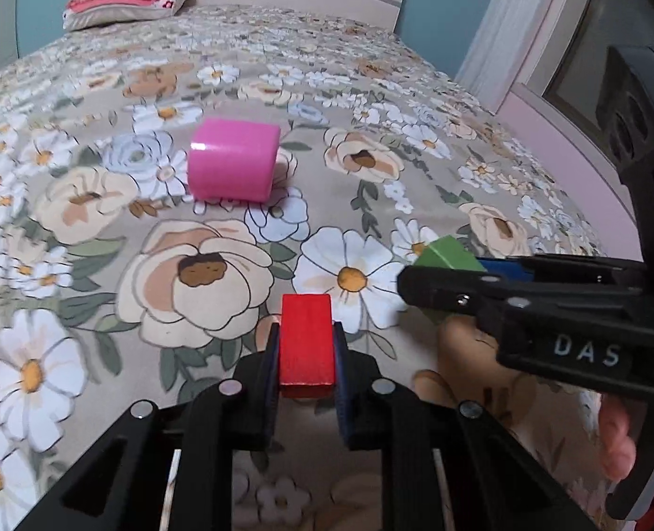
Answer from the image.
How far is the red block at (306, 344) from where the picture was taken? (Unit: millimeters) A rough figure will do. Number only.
105
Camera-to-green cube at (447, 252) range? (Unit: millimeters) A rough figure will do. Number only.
126
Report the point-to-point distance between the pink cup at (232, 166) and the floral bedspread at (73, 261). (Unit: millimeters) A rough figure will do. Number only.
118
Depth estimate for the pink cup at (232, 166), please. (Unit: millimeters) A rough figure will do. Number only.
161
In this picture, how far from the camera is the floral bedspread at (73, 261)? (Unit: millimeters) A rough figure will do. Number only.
124
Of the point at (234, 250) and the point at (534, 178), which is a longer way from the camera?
point at (534, 178)
